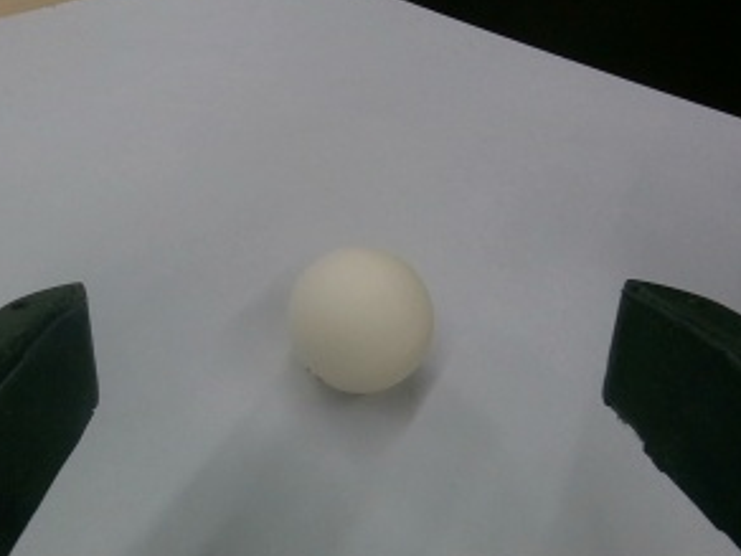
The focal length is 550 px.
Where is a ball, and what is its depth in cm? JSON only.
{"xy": [361, 318], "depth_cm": 13.6}
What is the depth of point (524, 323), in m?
0.187
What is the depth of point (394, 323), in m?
0.138
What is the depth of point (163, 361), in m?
0.161
